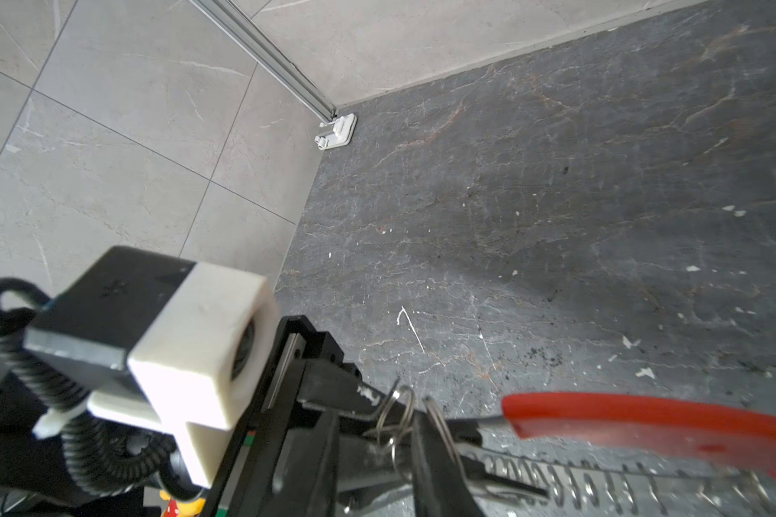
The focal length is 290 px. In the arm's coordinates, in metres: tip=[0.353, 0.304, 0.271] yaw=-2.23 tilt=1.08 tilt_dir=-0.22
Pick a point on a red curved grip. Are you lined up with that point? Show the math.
Red curved grip: at (713, 424)
Going straight down, the gripper lands at: (546, 417)
Gap right in the picture ≈ 0.082 m
Gap up in the picture ≈ 0.002 m
Picture right, in the arm's axes = (cos(yaw), sin(yaw)) = (cos(-2.23), sin(-2.23)) = (-0.612, -0.790)
Picture up, in the arm's axes = (-sin(yaw), cos(yaw)) = (0.790, -0.612)
Move = gap right * picture right + gap up * picture up = 0.082 * (-0.612, -0.790) + 0.002 * (0.790, -0.612) = (-0.049, -0.066) m
Target = tip + move = (0.353, 0.304) + (-0.049, -0.066) = (0.304, 0.238) m
Length of the move = sqrt((-0.049)^2 + (-0.066)^2) = 0.082 m
Lined up (within 0.02 m)? 0.082 >= 0.02, so no
